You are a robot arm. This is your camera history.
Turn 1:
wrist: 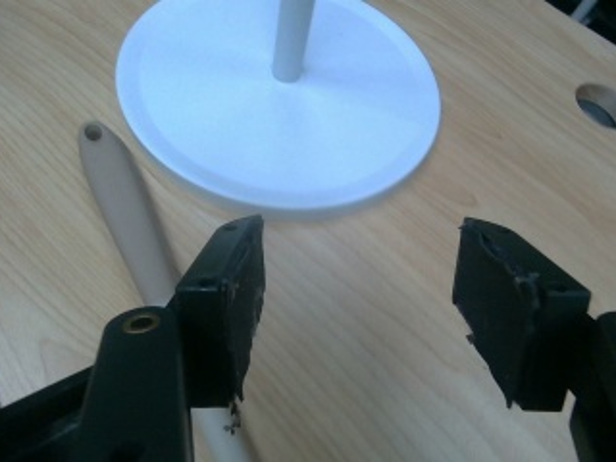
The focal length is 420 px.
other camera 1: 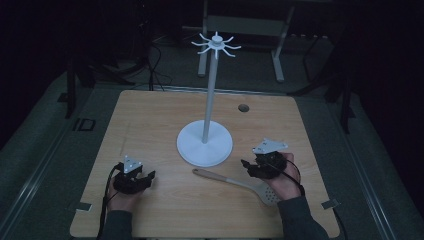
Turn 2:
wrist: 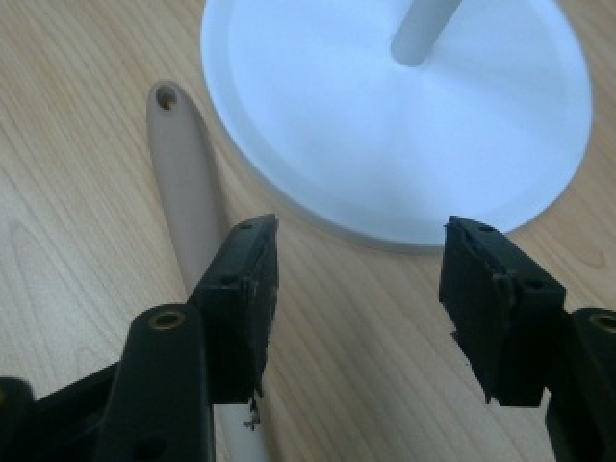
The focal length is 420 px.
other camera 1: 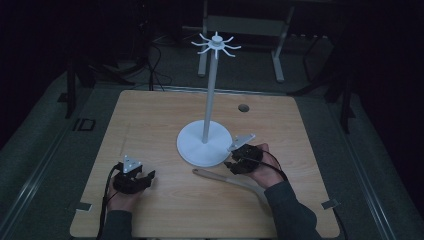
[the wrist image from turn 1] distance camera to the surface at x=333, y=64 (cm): 28
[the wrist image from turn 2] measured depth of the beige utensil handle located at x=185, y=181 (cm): 18
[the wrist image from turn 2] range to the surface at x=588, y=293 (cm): 20
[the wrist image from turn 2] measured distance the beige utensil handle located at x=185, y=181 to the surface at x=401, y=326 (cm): 11
